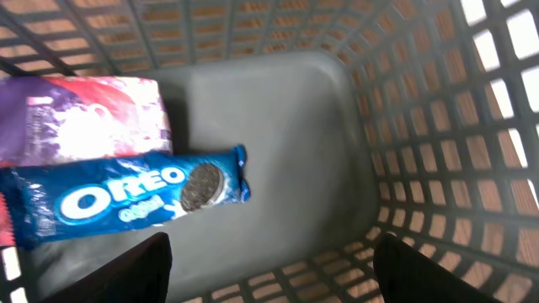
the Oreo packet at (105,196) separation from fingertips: 16.3 cm
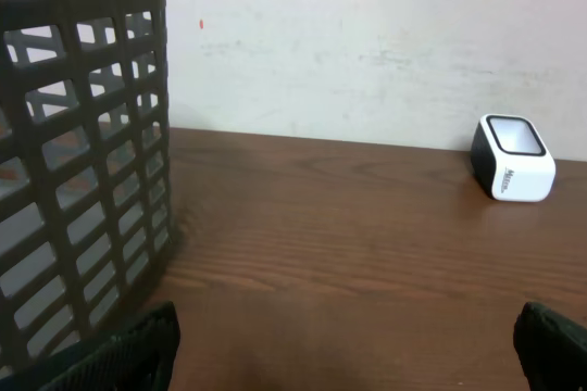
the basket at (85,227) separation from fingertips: 17.7 cm
